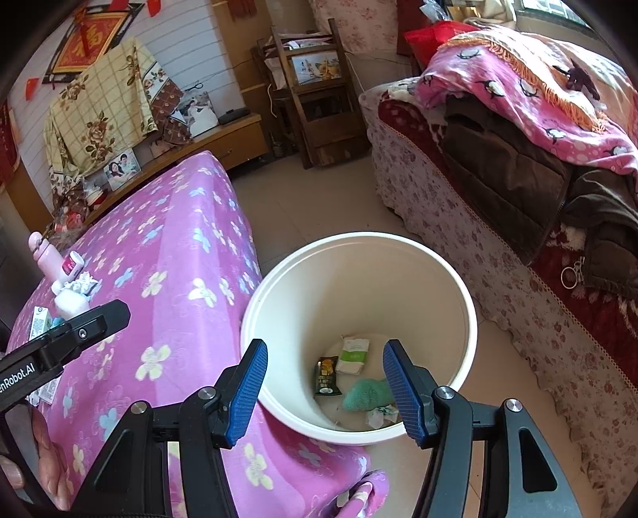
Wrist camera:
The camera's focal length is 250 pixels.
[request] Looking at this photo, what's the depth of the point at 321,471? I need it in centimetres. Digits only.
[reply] 21.0
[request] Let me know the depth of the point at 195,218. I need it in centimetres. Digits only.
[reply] 32.3
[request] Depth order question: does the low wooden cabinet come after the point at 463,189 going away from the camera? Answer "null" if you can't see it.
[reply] yes
